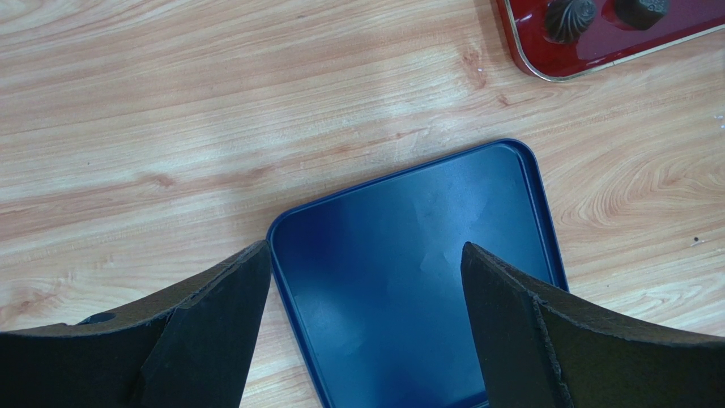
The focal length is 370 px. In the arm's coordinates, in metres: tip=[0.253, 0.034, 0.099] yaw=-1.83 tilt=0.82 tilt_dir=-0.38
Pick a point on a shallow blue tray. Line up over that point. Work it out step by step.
Shallow blue tray: pixel (369, 242)
Where the gripper would land: (348, 227)
Offset right in the image: about 0.013 m
Offset up in the image: about -0.010 m
Image right, in the arm's axes = (cos(yaw), sin(yaw)) = (cos(-1.83), sin(-1.83)) = (-0.256, -0.967)
Image up, in the arm's axes = (-sin(yaw), cos(yaw)) = (0.967, -0.256)
Move = offset right * image right + offset up * image up = 0.013 * (-0.256, -0.967) + (-0.010) * (0.967, -0.256) = (-0.013, -0.010) m
Goal = tip + move = (0.253, 0.034) + (-0.013, -0.010) = (0.240, 0.024) m
Length of the move = sqrt((-0.013)^2 + (-0.010)^2) = 0.016 m
Lined up before moving (within 0.02 m)? 0.016 < 0.02, so yes
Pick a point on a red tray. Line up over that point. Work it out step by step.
Red tray: pixel (610, 44)
Where the gripper would land: (348, 227)
Offset right in the image: about 0.180 m
Offset up in the image: about 0.127 m
Image right, in the arm's axes = (cos(yaw), sin(yaw)) = (cos(-1.83), sin(-1.83)) = (-0.256, -0.967)
Image up, in the arm's axes = (-sin(yaw), cos(yaw)) = (0.967, -0.256)
Move = offset right * image right + offset up * image up = 0.180 * (-0.256, -0.967) + 0.127 * (0.967, -0.256) = (0.077, -0.207) m
Goal = tip + move = (0.253, 0.034) + (0.077, -0.207) = (0.330, -0.173) m
Length of the move = sqrt(0.077^2 + (-0.207)^2) = 0.221 m
Lined up before moving (within 0.02 m)? 0.221 >= 0.02, so no
